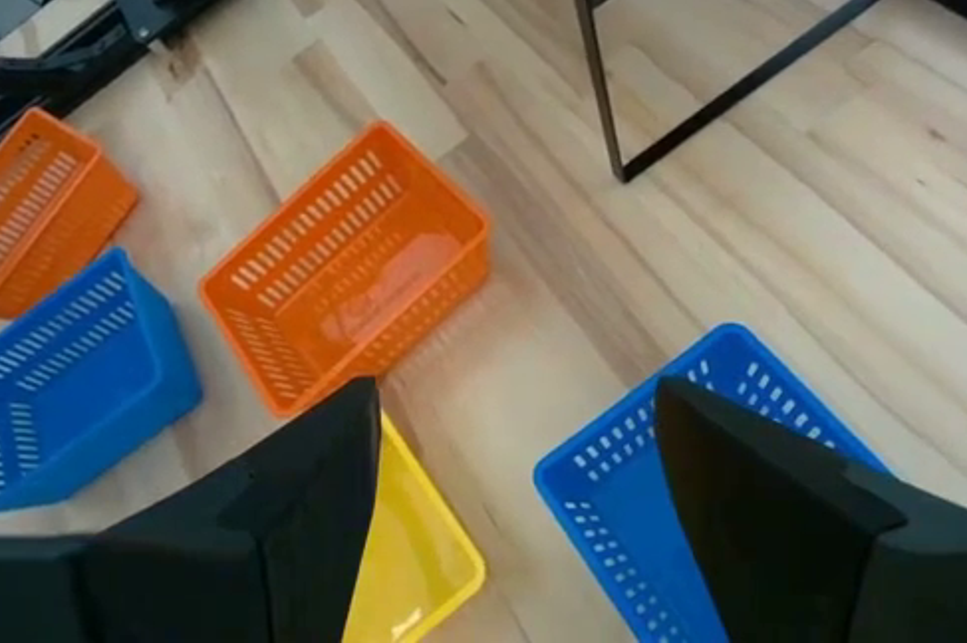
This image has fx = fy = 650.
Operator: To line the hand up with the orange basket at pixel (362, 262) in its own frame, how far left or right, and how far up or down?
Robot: Left by 7.8 cm; down by 7.7 cm
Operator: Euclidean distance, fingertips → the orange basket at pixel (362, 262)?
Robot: 32.6 cm
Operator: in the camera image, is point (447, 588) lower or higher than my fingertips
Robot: Lower
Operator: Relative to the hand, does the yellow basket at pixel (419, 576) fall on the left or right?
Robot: Left
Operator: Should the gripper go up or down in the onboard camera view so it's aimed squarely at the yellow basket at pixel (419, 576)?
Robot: Down
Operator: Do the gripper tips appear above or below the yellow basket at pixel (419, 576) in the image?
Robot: Above
